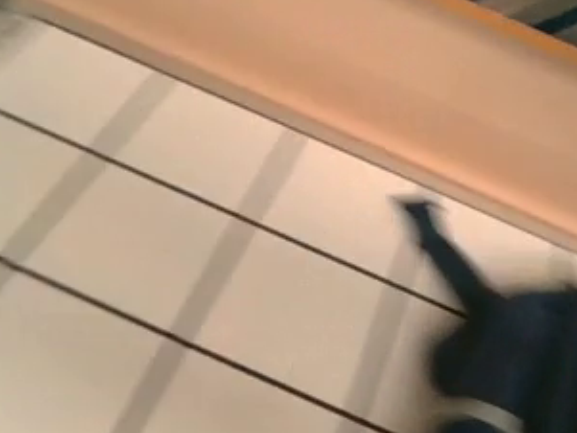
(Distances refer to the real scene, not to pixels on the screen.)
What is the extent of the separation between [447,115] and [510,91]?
45 mm

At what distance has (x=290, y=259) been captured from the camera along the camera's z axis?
44.7 centimetres

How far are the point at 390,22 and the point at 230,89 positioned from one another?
4.68 inches

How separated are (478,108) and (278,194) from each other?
149 mm

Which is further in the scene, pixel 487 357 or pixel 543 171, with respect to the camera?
pixel 543 171

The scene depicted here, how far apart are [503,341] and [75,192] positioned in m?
0.252

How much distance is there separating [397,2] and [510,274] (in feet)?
0.615

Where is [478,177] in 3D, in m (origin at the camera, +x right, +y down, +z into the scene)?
(0.134, -0.027, 0.542)

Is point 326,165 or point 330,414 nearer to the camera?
point 330,414

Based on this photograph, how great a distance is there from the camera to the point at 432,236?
492 mm

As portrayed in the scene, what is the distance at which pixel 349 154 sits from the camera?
53.1 centimetres

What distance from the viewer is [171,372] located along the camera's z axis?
0.375 m

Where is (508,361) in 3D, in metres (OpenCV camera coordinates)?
(0.105, 0.069, 0.355)

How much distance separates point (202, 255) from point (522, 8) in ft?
0.803

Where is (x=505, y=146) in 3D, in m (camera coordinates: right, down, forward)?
(0.149, -0.047, 0.527)

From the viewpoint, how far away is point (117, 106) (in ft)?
1.654

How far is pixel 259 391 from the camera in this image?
0.379 meters

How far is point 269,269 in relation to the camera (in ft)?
1.438

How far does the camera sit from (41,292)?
389 millimetres

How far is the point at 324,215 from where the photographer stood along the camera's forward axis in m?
0.481

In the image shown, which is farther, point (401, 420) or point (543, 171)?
point (543, 171)
